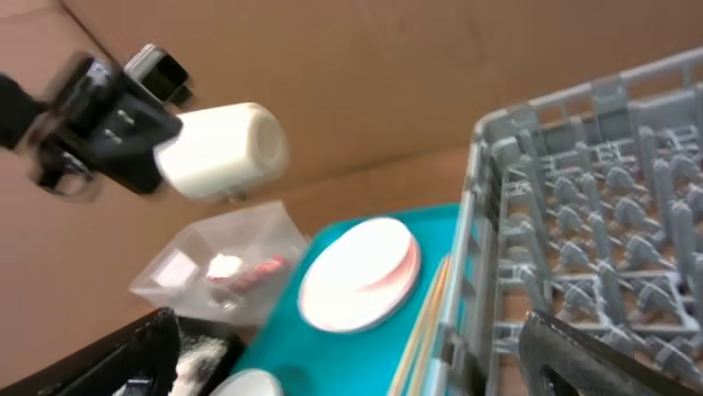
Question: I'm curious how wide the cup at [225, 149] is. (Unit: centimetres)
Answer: about 7.2 cm

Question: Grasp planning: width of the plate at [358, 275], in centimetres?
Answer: about 18.2 cm

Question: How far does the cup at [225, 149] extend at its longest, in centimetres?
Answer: about 11.0 cm

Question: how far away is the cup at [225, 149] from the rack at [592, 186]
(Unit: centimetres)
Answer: about 40.1 cm

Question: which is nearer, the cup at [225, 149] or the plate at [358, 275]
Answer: the cup

